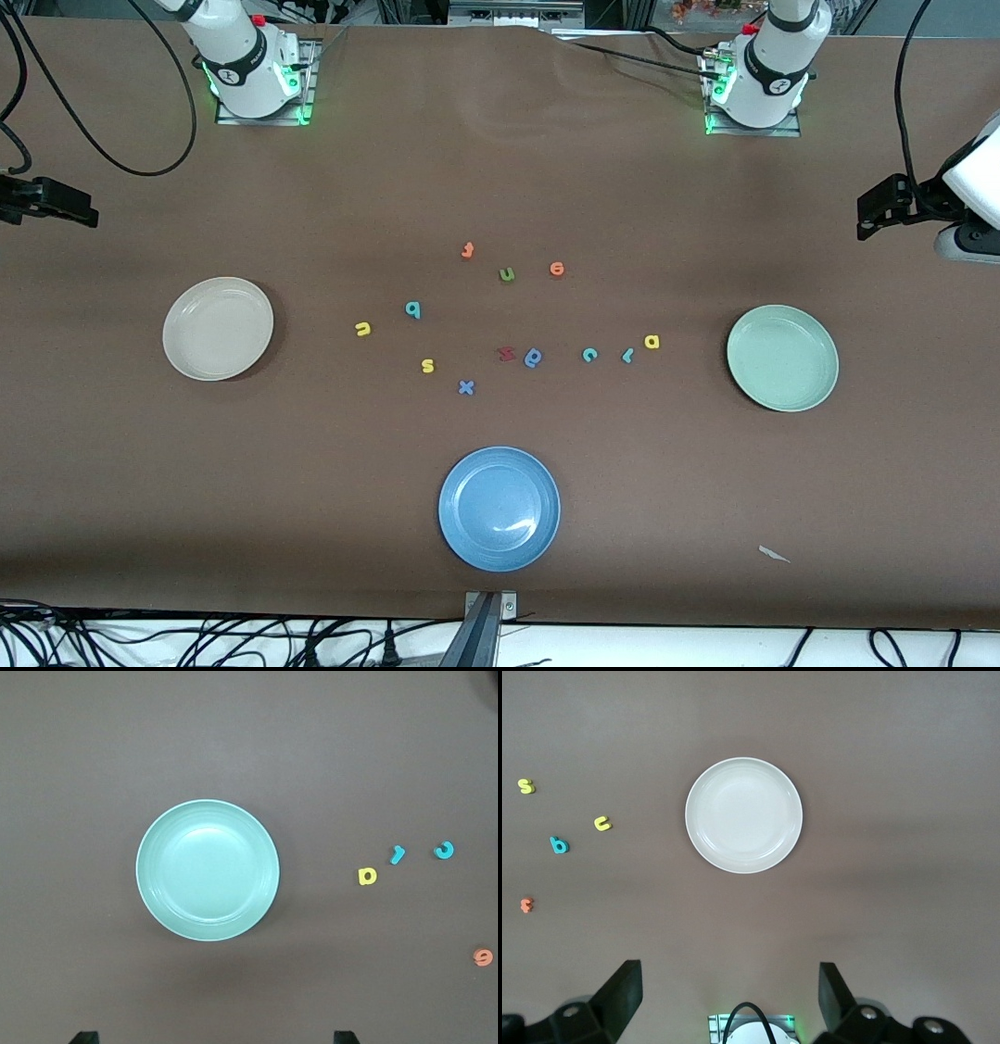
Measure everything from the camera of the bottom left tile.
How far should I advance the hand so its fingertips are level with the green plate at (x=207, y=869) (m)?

0.406 m

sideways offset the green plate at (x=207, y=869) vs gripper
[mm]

41 mm left

